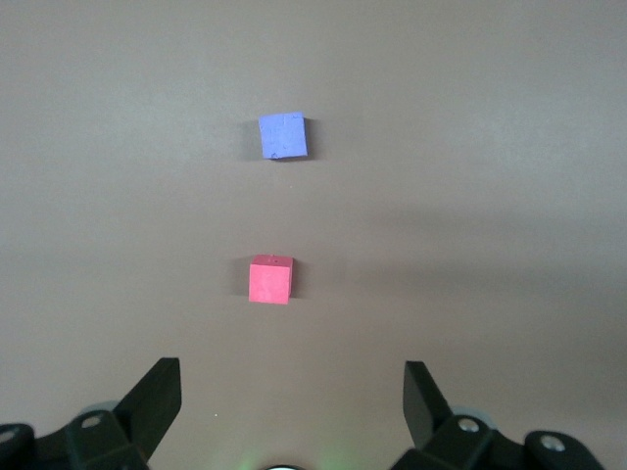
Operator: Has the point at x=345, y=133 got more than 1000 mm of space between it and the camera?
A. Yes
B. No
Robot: B
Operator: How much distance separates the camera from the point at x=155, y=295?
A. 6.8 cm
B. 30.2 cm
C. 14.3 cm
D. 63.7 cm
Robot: D
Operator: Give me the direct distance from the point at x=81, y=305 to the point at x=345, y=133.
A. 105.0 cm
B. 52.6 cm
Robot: B
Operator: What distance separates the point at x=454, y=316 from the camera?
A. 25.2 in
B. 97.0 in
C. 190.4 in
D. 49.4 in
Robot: A
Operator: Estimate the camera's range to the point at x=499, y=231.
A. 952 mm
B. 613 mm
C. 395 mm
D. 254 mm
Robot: B
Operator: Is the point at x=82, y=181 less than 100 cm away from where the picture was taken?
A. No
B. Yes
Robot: B
